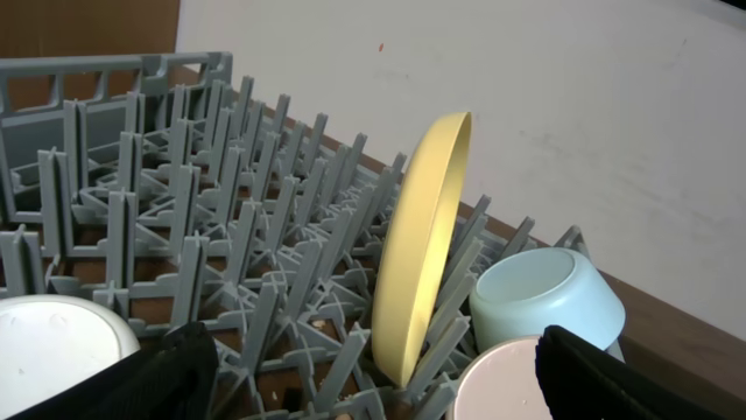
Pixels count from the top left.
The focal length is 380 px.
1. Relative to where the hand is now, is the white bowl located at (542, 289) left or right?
right
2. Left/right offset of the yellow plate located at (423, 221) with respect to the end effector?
right 2.3 centimetres
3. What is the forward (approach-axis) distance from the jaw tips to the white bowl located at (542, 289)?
around 15.0 centimetres
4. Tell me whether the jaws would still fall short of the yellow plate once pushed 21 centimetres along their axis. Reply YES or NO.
NO
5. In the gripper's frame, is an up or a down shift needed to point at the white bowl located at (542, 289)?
down
